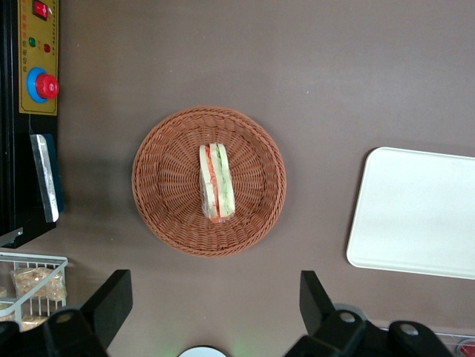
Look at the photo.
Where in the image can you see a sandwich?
(216, 184)

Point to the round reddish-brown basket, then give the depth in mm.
(164, 216), 589 mm

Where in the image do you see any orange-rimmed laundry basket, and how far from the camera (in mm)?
I can't tell, because I don't see any orange-rimmed laundry basket.

